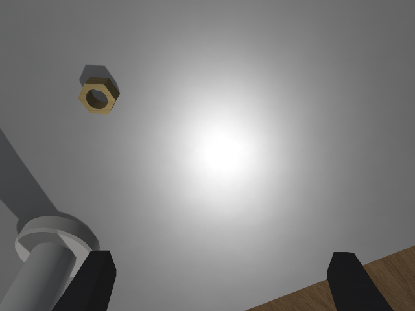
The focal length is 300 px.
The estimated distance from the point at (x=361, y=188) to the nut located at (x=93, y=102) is 267 millimetres.
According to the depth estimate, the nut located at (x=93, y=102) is 245 millimetres from the camera.
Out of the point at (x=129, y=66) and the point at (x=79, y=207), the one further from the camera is the point at (x=79, y=207).
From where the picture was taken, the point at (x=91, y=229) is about 346 millimetres away.
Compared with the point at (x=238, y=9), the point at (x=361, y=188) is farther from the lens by 94 millimetres.
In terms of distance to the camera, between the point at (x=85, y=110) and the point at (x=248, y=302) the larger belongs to the point at (x=248, y=302).
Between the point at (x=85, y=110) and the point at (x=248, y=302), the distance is 349 millimetres.
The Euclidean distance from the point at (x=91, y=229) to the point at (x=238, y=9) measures 279 millimetres.
